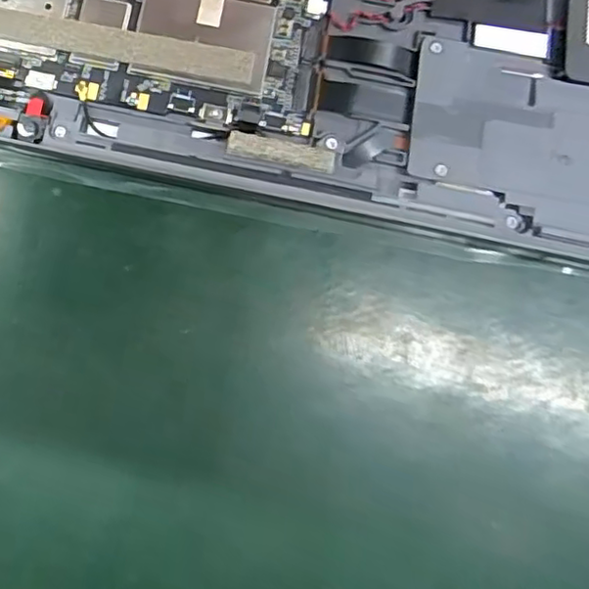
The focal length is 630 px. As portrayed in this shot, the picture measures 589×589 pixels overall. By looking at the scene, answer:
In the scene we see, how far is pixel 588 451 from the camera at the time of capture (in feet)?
0.498

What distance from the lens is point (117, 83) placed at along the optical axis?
12.4 centimetres

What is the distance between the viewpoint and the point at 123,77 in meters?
0.124

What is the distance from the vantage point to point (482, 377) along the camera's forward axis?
0.481 ft

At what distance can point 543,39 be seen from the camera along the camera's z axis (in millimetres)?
143

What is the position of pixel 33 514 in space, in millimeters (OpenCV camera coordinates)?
(-50, 41, 125)

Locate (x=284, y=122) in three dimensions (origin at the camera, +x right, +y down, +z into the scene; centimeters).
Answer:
(-0.2, -3.6, 13.2)

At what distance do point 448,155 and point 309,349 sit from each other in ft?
0.160

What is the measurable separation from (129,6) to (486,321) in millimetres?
99

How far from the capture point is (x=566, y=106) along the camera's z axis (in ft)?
0.467

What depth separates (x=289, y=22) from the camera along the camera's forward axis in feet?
0.429

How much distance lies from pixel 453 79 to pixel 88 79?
7.7 centimetres

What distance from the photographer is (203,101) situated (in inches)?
5.03

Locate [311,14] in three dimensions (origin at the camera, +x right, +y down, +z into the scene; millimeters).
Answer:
(5, -61, 132)

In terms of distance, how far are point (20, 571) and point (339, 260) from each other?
0.283ft

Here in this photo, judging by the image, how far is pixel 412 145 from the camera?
0.448 feet

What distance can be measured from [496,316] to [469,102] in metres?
0.044

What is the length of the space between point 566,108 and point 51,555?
0.135 meters
